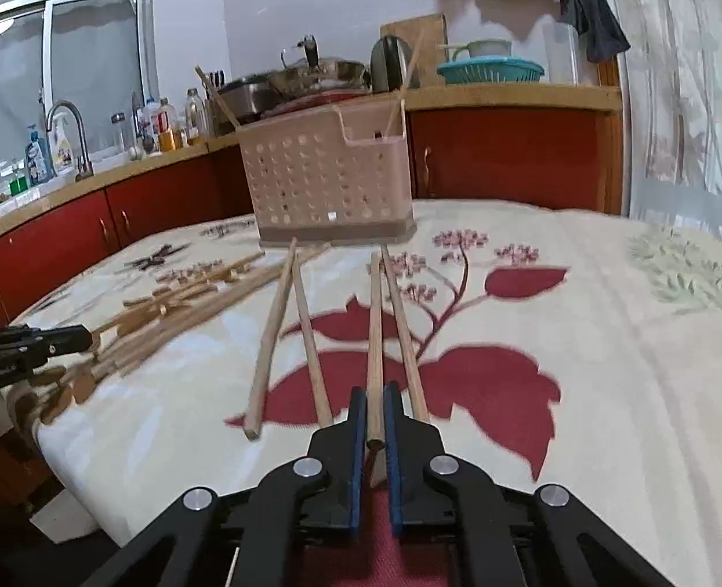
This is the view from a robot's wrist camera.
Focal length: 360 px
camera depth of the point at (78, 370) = 21.5 cm
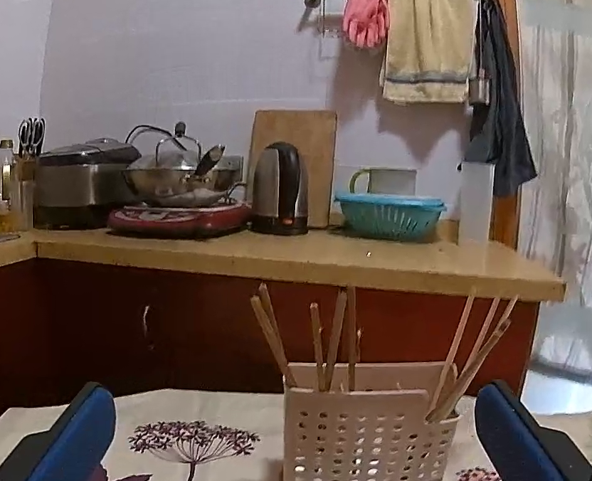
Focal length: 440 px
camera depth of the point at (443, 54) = 111.0 cm
